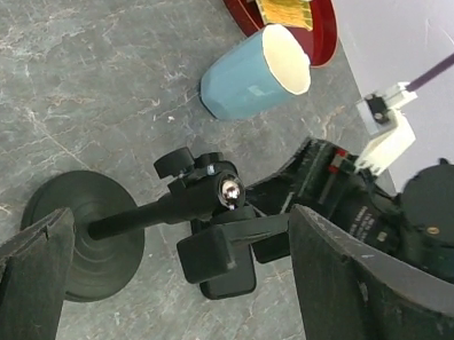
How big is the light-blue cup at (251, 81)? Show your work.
Real size ≈ 12.5 cm
Edges: (208, 109), (301, 49)
Size in pixels = √((301 - 208)² + (109 - 49)²) = 111 px
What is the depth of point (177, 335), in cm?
42.3
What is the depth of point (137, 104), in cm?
47.4
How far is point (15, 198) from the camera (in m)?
0.360
